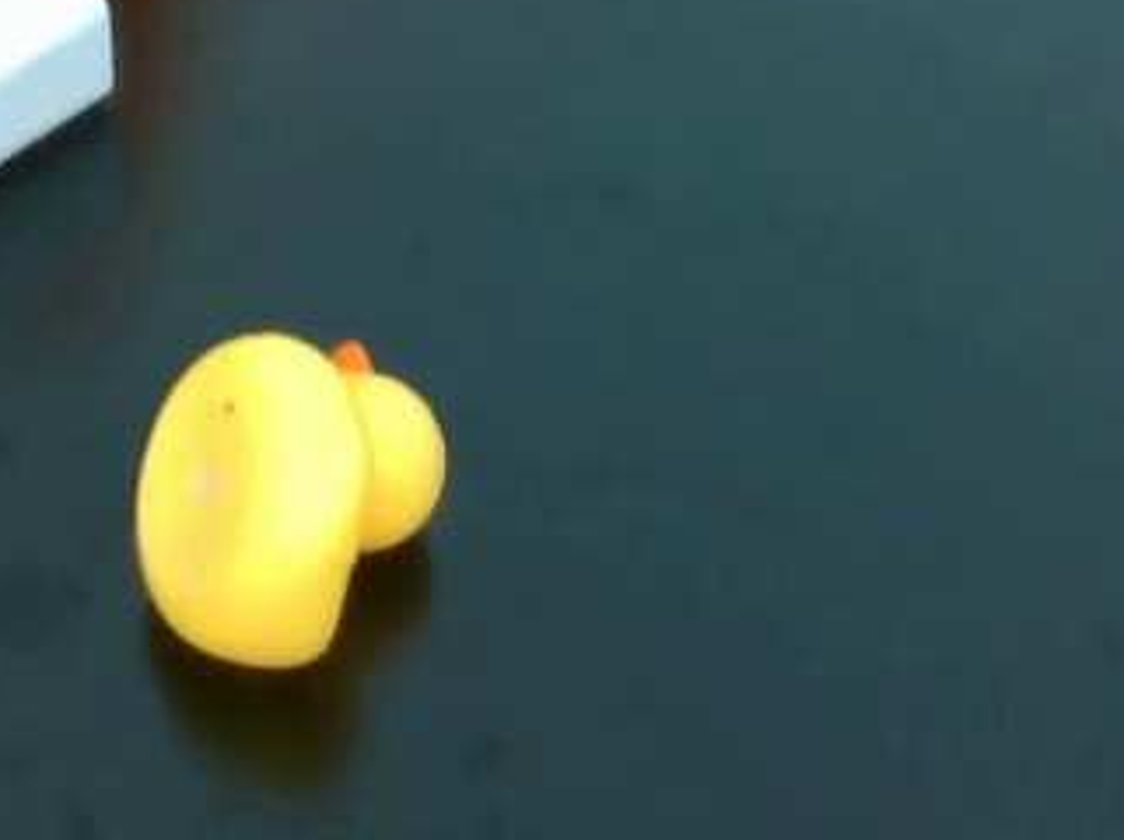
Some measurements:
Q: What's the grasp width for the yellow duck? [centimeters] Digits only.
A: 5.4
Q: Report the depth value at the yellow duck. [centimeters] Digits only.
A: 32.7
